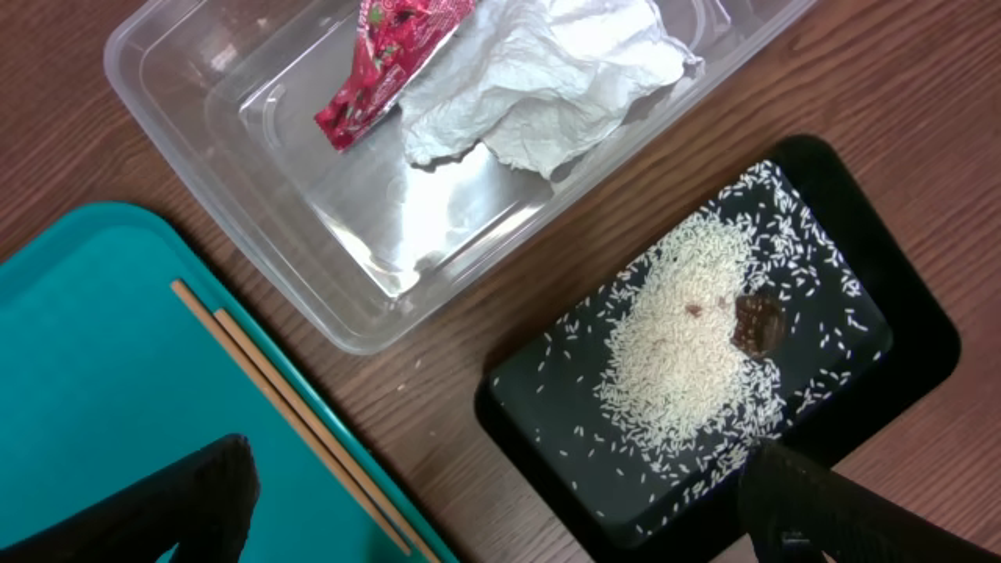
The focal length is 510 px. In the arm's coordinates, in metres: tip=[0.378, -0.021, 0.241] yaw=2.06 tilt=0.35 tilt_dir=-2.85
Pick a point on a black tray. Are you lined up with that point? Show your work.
Black tray: at (912, 338)
Going straight down, the gripper lands at: (472, 299)
Gap right in the image ≈ 0.302 m
Gap up in the image ≈ -0.026 m
Image right, in the arm's axes = (cos(yaw), sin(yaw)) = (cos(2.06), sin(2.06)) = (-0.470, 0.883)
Image up, in the arm's axes = (-sin(yaw), cos(yaw)) = (-0.883, -0.470)
Move = gap right × image right + gap up × image up = 0.302 × (-0.470, 0.883) + (-0.026) × (-0.883, -0.470) = (-0.119, 0.279) m
Goal = tip + move = (0.378, -0.021) + (-0.119, 0.279) = (0.259, 0.258) m
Length of the move = √((-0.119)² + 0.279²) = 0.303 m
Lined up (within 0.02 m)? 0.303 ≥ 0.02, so no
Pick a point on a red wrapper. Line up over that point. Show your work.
Red wrapper: at (404, 25)
Going straight down, the gripper lands at: (472, 299)
Gap right in the image ≈ -0.039 m
Gap up in the image ≈ 0.160 m
Image right, in the arm's axes = (cos(yaw), sin(yaw)) = (cos(2.06), sin(2.06)) = (-0.470, 0.883)
Image up, in the arm's axes = (-sin(yaw), cos(yaw)) = (-0.883, -0.470)
Move = gap right × image right + gap up × image up = -0.039 × (-0.470, 0.883) + 0.160 × (-0.883, -0.470) = (-0.123, -0.110) m
Goal = tip + move = (0.378, -0.021) + (-0.123, -0.110) = (0.255, -0.131) m
Length of the move = √((-0.123)² + (-0.110)²) = 0.165 m
Already lined up (within 0.02 m)? 0.165 ≥ 0.02, so no
